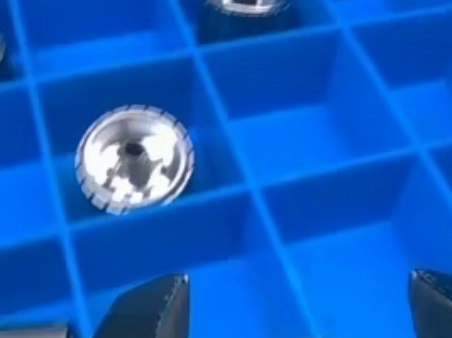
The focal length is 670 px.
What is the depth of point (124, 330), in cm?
9.3
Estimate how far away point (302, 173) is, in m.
0.193
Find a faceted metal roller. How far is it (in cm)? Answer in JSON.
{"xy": [136, 152], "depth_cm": 20.4}
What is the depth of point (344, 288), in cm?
20.7
